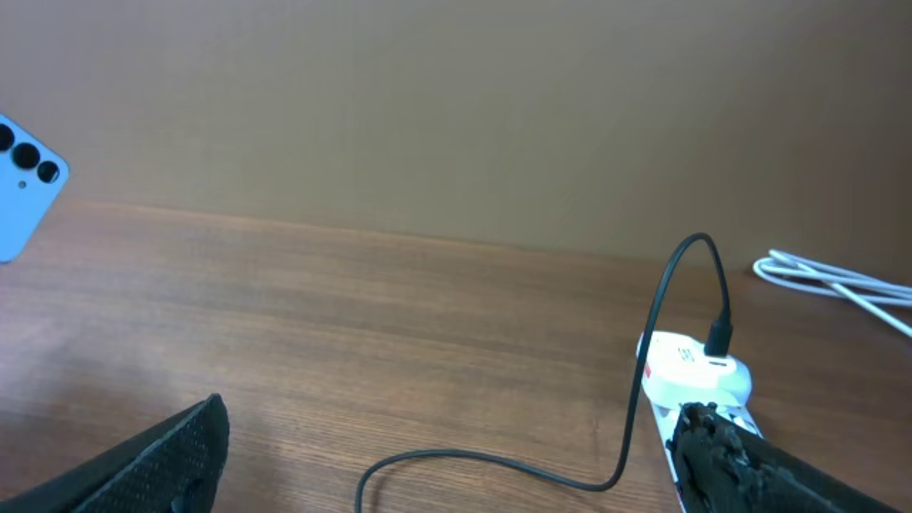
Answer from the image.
With the gripper as reference, the phone near (x=22, y=183) sits to the left.
With respect to the fingers, the socket near (x=694, y=374) is located on the right.
